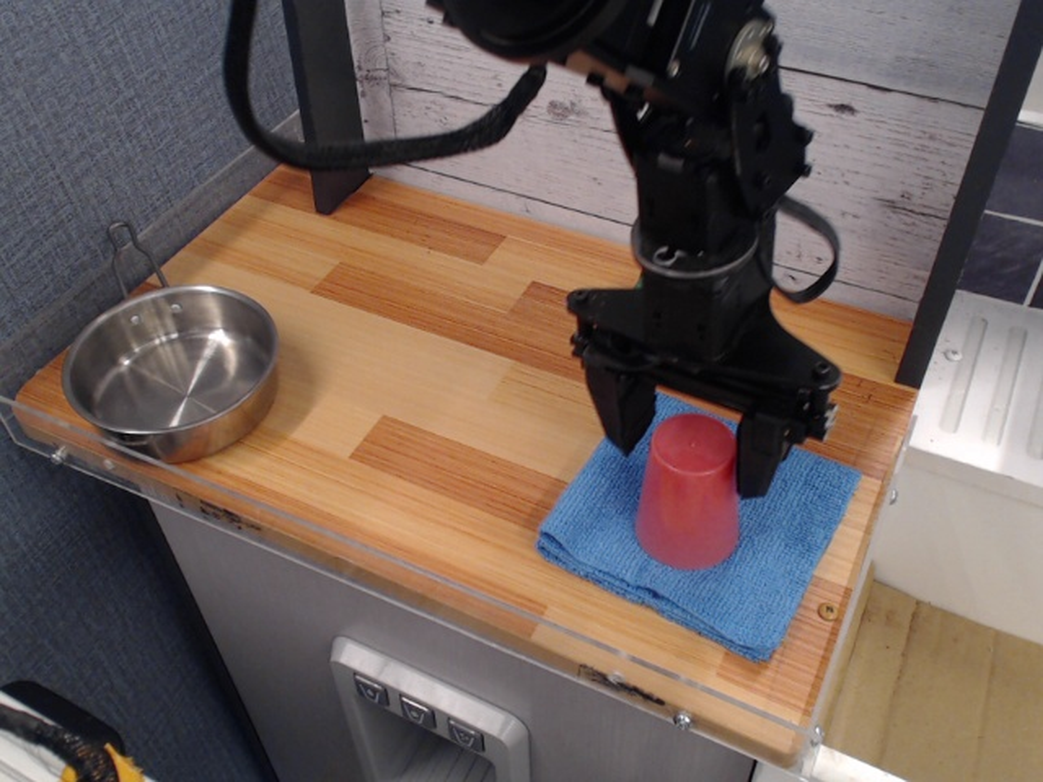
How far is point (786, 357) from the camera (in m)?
0.335
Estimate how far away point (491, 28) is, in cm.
20.4
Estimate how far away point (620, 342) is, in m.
0.370
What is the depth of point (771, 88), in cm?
27.1
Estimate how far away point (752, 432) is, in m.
0.346
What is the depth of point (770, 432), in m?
0.340
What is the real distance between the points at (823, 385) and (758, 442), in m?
0.034
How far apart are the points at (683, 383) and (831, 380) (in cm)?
5.7
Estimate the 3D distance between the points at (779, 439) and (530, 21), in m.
0.190
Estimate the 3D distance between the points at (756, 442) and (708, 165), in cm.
10.9
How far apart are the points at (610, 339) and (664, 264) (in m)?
0.066
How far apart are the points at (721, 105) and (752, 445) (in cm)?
13.3
